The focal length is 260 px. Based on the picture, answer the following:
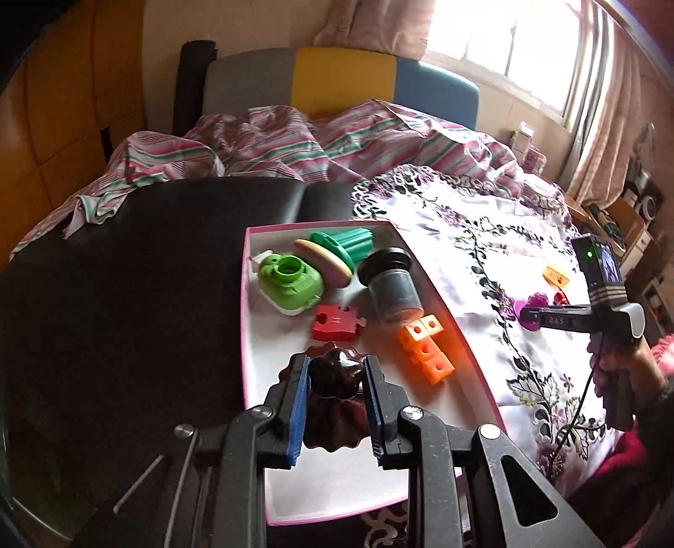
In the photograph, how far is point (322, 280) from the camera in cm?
24.7

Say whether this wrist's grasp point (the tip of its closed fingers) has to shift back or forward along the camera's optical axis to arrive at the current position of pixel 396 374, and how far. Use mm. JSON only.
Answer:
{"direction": "forward", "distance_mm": 86}

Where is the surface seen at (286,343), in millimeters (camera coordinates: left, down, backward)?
(43, 44, -227)

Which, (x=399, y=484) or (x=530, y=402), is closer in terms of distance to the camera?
(x=399, y=484)

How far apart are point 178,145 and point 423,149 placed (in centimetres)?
64.6

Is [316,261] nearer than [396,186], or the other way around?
[316,261]

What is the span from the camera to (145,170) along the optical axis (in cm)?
43.3

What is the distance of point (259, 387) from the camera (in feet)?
0.642

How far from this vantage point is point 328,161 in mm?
599

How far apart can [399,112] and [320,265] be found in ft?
2.384

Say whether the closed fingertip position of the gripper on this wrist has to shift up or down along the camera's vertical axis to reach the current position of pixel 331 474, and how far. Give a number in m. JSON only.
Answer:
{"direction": "down", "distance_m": 0.095}

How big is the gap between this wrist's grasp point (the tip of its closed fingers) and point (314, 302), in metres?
0.114

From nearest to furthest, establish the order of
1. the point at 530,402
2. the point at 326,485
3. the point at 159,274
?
the point at 326,485
the point at 530,402
the point at 159,274

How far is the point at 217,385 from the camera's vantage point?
19.8cm

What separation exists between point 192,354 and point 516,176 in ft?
2.675

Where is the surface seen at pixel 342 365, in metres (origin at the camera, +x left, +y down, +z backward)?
(-0.003, 0.030, -0.109)

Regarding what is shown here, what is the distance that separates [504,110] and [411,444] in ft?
5.234

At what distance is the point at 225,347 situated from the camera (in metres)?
0.224

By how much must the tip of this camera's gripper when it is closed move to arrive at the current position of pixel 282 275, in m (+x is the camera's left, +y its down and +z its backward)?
(0.047, -0.051, -0.095)

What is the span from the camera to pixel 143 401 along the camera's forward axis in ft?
0.567

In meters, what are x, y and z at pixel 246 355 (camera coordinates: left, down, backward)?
(0.069, 0.048, -0.190)

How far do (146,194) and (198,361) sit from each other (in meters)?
0.446

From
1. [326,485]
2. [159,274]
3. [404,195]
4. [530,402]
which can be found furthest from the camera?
[404,195]

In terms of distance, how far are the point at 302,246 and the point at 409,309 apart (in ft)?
0.405

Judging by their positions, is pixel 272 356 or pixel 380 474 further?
pixel 272 356

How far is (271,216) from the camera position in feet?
1.231

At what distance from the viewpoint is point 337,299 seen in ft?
0.876
